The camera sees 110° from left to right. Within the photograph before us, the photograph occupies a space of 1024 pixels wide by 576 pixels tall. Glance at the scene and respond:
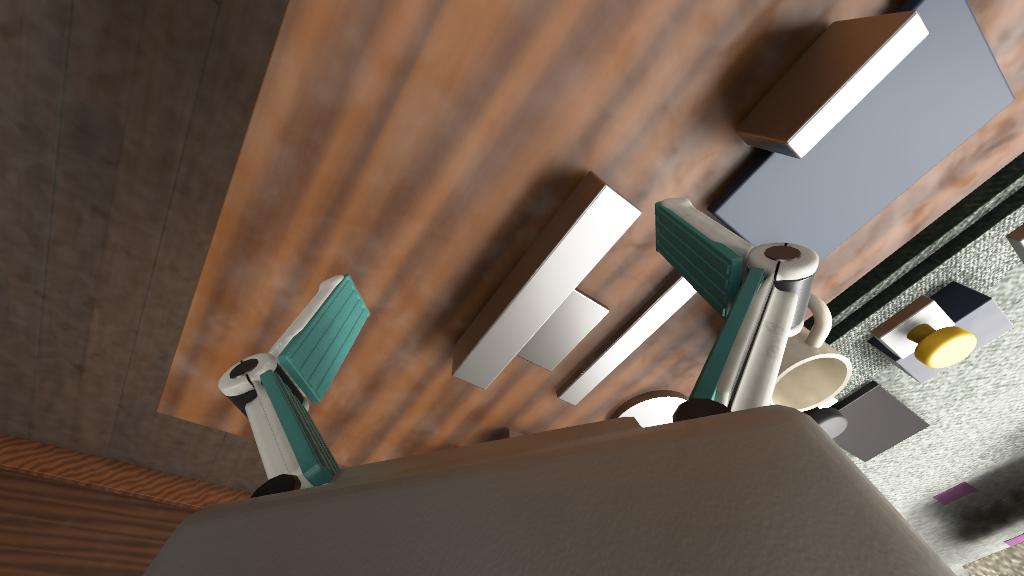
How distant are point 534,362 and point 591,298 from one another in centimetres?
8.7

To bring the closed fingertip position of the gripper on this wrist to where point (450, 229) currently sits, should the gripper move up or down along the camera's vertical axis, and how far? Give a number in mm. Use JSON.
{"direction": "up", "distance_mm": 34}

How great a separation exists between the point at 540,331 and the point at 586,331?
0.145ft

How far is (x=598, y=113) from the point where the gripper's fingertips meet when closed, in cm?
14.9

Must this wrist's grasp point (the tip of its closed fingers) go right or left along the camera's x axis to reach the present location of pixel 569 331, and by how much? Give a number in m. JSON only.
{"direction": "right", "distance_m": 0.059}

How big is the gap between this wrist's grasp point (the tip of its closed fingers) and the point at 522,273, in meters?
0.112

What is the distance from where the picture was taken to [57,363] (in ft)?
3.970

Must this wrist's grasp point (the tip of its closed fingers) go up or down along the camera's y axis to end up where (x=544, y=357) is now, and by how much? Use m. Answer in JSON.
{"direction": "down", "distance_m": 0.082}

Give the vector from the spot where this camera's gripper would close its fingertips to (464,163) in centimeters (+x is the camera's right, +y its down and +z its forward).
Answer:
(-3.0, -7.7, 8.9)

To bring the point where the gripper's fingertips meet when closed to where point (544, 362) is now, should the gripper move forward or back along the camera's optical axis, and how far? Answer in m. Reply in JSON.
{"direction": "forward", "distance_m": 0.185}

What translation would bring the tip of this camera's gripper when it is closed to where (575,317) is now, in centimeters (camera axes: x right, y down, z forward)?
(6.3, 4.0, 15.9)

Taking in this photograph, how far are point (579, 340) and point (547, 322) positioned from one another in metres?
0.040

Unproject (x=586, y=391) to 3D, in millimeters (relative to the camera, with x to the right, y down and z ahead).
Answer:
(79, 110, 381)

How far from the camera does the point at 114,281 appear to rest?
107.6 centimetres

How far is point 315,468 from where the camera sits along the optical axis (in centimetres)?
8.1

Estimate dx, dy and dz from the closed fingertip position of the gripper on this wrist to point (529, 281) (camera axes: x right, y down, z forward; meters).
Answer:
(0.018, 0.008, 0.096)

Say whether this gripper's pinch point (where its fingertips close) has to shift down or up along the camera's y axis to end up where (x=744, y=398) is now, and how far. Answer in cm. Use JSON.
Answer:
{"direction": "down", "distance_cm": 3.7}

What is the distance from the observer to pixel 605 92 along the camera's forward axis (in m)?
0.244

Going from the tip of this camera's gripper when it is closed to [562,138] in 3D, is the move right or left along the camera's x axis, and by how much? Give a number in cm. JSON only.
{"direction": "right", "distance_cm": 4.1}

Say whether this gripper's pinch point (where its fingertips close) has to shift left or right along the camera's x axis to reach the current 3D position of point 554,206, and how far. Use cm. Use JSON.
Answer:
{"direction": "right", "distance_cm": 3.8}
